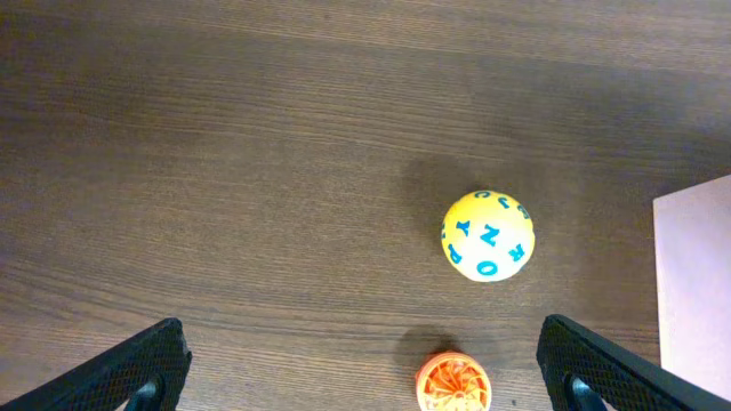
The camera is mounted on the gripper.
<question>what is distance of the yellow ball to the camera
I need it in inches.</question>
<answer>9.6in</answer>
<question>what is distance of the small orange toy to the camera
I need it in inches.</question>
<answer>10.2in</answer>
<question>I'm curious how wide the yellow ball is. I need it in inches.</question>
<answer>2.4in</answer>
